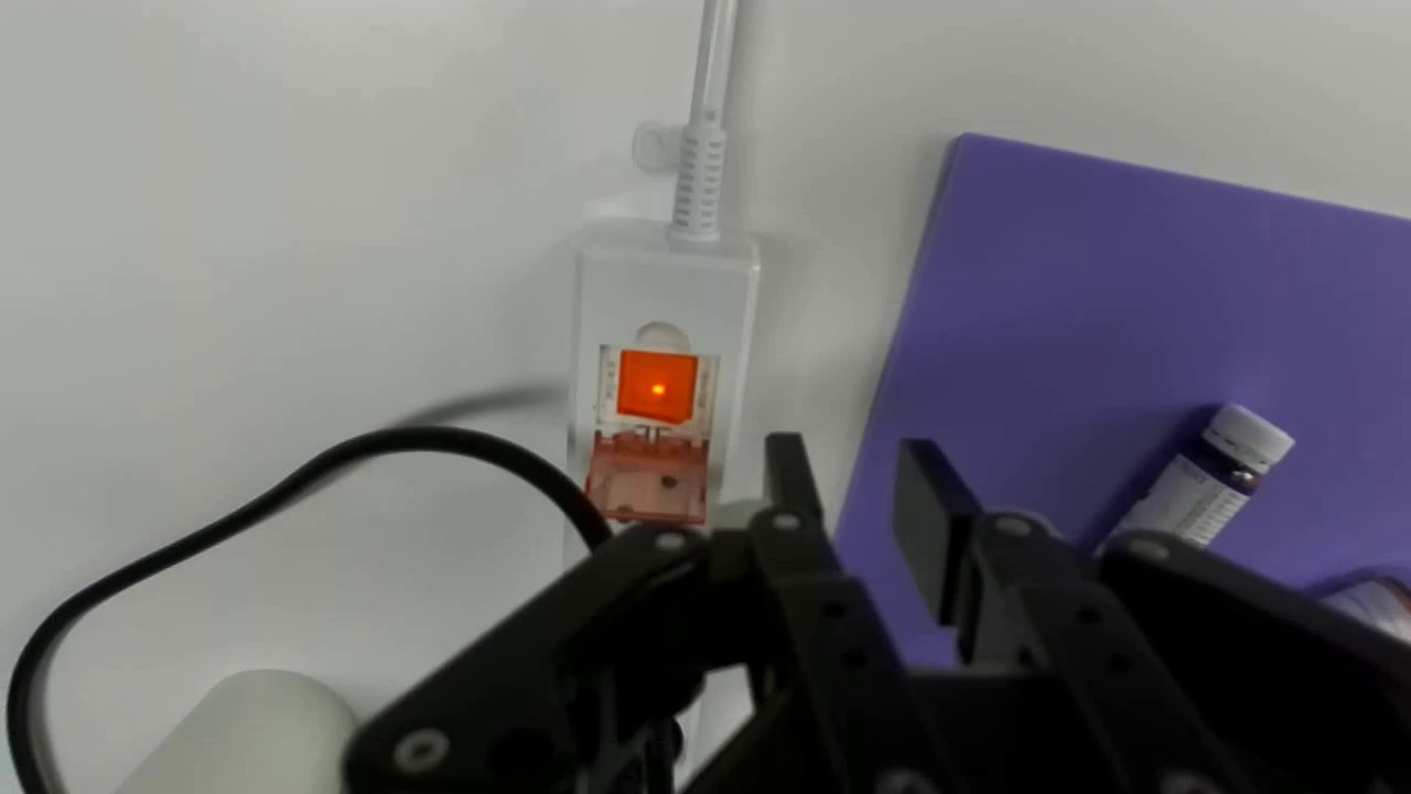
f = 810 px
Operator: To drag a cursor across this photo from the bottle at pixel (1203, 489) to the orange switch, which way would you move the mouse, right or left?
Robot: left
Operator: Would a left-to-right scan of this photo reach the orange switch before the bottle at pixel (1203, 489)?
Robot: yes
